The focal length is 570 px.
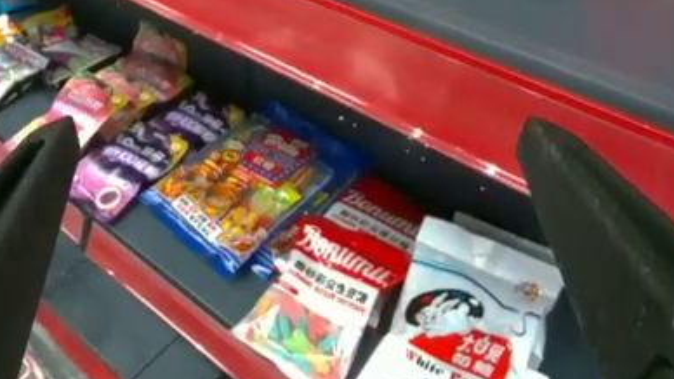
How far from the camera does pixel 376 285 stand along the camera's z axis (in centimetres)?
57.8

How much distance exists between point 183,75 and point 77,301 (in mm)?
484

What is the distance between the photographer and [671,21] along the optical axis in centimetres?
25.7

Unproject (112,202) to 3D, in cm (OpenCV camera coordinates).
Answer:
(-27.2, 1.7, 66.2)

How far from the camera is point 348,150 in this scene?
72.8 centimetres

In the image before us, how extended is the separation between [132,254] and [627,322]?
0.605 m

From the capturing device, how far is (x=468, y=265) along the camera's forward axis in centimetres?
60.2

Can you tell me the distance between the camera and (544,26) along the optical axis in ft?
0.791

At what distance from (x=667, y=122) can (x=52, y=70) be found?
85.0cm

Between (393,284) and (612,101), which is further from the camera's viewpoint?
(393,284)

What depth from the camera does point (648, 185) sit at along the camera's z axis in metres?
0.202

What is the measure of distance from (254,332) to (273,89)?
1.146 ft

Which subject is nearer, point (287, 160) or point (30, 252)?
point (30, 252)

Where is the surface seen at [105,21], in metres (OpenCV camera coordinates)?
(-0.405, -0.294, 0.940)

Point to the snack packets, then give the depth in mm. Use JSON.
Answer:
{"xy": [238, 192], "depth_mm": 664}

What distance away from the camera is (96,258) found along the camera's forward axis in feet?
2.175

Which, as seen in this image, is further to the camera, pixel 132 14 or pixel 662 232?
pixel 132 14

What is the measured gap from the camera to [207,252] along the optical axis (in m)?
0.618
